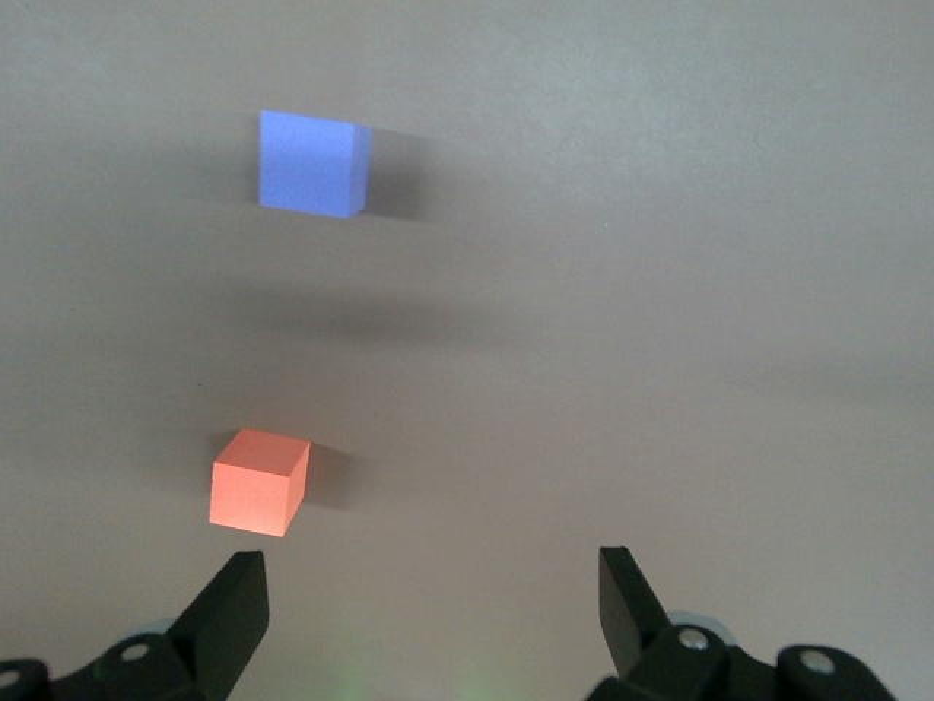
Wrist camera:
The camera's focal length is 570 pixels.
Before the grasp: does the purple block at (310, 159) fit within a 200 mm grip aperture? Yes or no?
yes
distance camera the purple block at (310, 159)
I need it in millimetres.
363 mm
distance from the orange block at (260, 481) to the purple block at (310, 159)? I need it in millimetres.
253 mm
